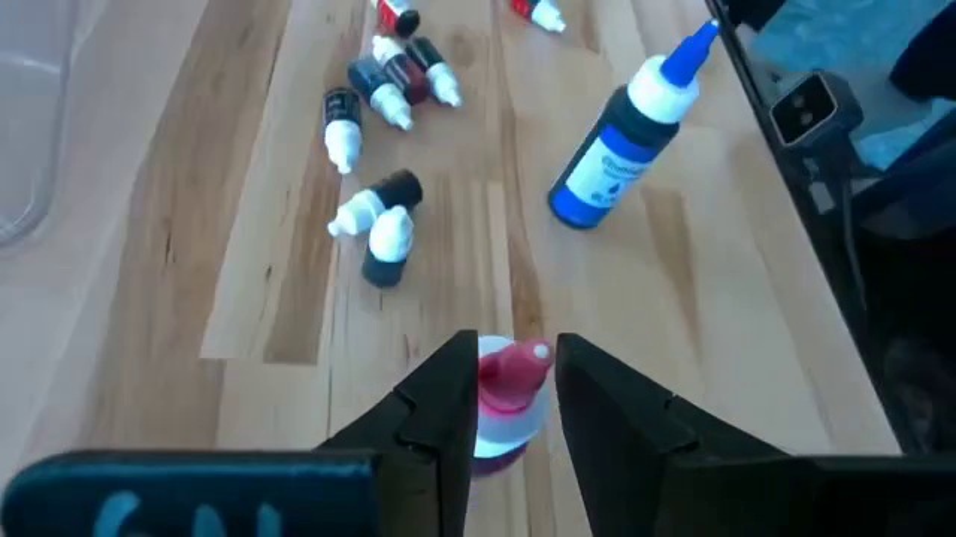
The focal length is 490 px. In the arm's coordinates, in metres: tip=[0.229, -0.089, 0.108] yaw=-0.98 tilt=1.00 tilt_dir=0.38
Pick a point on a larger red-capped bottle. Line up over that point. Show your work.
Larger red-capped bottle: pixel (508, 391)
Where the gripper would land: (526, 356)
Offset right in the image ≈ -0.001 m
Offset up in the image ≈ -0.005 m
Image right, in the arm's axes = (cos(yaw), sin(yaw)) = (cos(-0.98), sin(-0.98)) = (0.557, -0.830)
Image up, in the arm's axes = (-sin(yaw), cos(yaw)) = (0.830, 0.557)
Move = offset right * image right + offset up * image up = -0.001 * (0.557, -0.830) + (-0.005) * (0.830, 0.557) = (-0.005, -0.002) m
Target = tip + move = (0.229, -0.089) + (-0.005, -0.002) = (0.224, -0.091) m
Length of the move = sqrt((-0.005)^2 + (-0.002)^2) = 0.005 m
Lined up to begin with (within 0.02 m)? 0.005 < 0.02, so yes
